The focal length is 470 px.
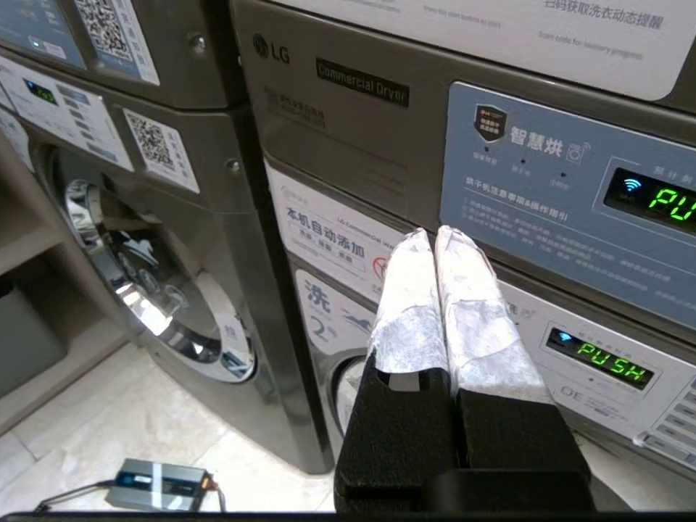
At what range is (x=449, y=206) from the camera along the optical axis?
0.310m

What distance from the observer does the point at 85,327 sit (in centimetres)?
149.7

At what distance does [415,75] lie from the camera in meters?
0.267

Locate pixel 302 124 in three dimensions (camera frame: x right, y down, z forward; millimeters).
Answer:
(-33, -104, 362)

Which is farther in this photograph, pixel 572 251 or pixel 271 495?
pixel 271 495

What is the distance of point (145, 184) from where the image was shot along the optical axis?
64.9 cm

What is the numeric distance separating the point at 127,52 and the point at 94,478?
1.145 meters

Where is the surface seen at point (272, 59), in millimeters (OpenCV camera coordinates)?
(-53, -145, 343)

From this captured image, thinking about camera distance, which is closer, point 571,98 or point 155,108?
point 571,98

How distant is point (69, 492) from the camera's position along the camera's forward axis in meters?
1.218

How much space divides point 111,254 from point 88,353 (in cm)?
60.4

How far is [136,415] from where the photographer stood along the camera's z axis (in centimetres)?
133.6

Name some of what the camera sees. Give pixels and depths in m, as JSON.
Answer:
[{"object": "lead", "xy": [76, 493], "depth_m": 1.212}]

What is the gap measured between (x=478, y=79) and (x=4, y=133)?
3.439 feet

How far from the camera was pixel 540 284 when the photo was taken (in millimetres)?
302

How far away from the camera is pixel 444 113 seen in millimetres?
269

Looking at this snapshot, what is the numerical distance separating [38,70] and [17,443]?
1.118 metres

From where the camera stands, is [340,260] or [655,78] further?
[340,260]
